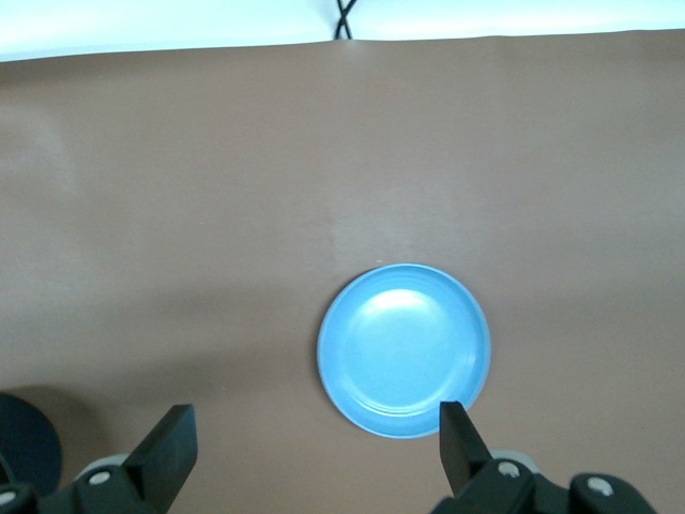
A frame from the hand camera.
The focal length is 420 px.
the plate at (405, 350) distance to camera: 48cm
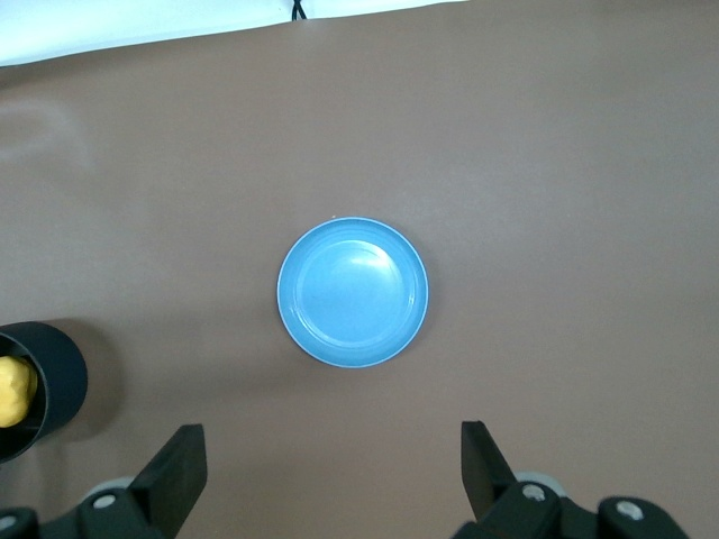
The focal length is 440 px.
pixel (354, 61) distance to camera: 58cm
